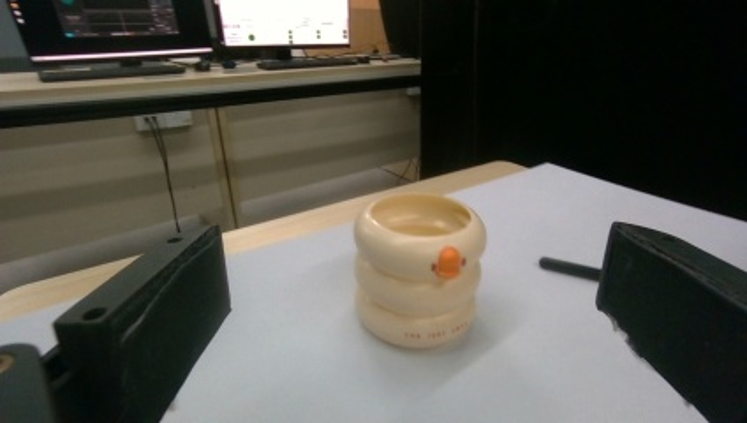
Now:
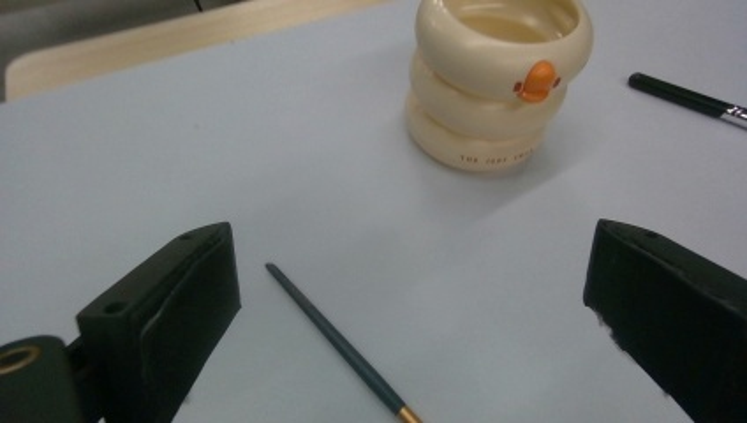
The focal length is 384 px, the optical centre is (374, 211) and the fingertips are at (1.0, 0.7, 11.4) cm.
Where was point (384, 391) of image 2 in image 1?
out of view
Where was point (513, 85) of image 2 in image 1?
[430, 266]
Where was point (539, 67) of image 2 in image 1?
[446, 251]
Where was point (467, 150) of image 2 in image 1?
[411, 328]
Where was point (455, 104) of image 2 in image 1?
[395, 290]
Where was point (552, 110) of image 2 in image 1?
[472, 286]
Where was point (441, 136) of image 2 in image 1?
[388, 319]
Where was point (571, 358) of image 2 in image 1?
out of view
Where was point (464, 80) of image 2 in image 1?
[394, 267]
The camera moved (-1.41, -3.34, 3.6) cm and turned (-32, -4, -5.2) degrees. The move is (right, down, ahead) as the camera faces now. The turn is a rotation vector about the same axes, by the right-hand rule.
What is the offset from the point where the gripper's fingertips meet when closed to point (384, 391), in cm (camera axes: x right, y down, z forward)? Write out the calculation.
In image 1: out of view, so can't triangulate
Depth by eye ≈ 19.5 cm
Right of the camera = (x − centre x) × depth ÷ focal length = (384 − 374) × 19.5 ÷ 384 = 0.5 cm
Down from the camera = (y − centre y) × depth ÷ focal length = (391 − 211) × 19.5 ÷ 384 = 9.1 cm
From the fingertips = (right, down, depth) − fingertips = (0.5, 9.1, 19.5) − (1.0, 0.7, 11.4) = (-0.5, 8.4, 8.1) cm
Between the fingers? no
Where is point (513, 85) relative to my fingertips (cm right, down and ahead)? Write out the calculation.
In image 1: (430, 266)
Lens distortion: small
Without the rotation = (430, 266) rotated by (32, 4, 5.2) degrees = (469, 48)
Parallax in x = 469 − 513 = -44 px
Pixels from centre = 469 − 374 = 95 px
Depth = (focal length × move right − pixels from centre × move ahead) ÷ parallax = (384 × (-1.41) − 95 × 3.6) ÷ (-44) = (-541.44 − 342) ÷ (-44) = -883.44 ÷ (-44) = 20.1 cm
Right of the camera = (x − centre x) × depth ÷ focal length = (513 − 374) × 20.1 ÷ 384 = 7.3 cm
Down from the camera = (y − centre y) × depth ÷ focal length = (85 − 211) × 20.1 ÷ 384 = -6.6 cm
From the fingertips = (right, down, depth) − fingertips = (7.3, -6.6, 20.1) − (1.0, 0.7, 11.4) = (6.3, -7.3, 8.7) cm
Between the fingers? no
